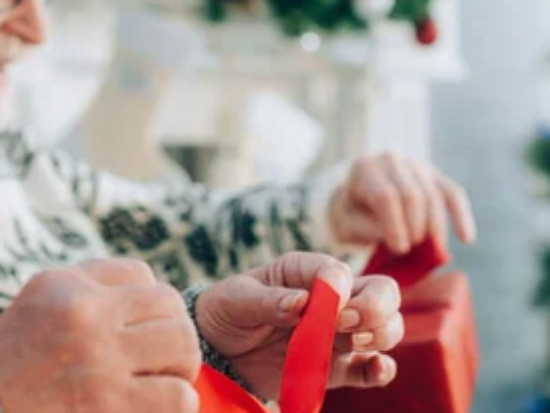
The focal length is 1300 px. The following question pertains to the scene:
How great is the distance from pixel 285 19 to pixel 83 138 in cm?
51

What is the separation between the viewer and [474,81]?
13.8 feet

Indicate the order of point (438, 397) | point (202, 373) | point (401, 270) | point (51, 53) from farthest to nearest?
point (51, 53) > point (401, 270) > point (438, 397) > point (202, 373)

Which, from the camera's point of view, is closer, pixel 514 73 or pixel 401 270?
pixel 401 270

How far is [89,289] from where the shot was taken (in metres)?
0.71

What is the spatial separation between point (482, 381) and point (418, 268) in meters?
2.84

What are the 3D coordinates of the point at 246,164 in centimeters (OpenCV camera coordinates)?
(-6, -9, 287)

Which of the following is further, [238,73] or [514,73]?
[514,73]

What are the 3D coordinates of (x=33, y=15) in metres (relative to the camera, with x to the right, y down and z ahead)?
(-0.32, -0.26, 1.72)

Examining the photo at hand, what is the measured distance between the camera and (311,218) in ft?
5.39

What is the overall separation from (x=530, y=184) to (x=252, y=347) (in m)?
3.35

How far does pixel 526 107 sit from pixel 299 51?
1482 mm

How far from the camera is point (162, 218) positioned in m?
1.78

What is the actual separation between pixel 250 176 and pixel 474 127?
155 cm

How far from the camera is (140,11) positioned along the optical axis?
2.62 meters

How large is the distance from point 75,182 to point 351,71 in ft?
4.85

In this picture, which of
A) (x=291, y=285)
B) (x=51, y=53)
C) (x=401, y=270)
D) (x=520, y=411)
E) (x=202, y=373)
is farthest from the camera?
(x=520, y=411)

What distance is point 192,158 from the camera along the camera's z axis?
3.08 m

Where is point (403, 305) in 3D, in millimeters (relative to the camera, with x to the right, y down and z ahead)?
(136, 105, 1407)

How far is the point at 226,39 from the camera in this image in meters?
2.94

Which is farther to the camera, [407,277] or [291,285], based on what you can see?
[407,277]

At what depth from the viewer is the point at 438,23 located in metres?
3.21

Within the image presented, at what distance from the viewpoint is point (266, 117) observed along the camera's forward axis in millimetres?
2853
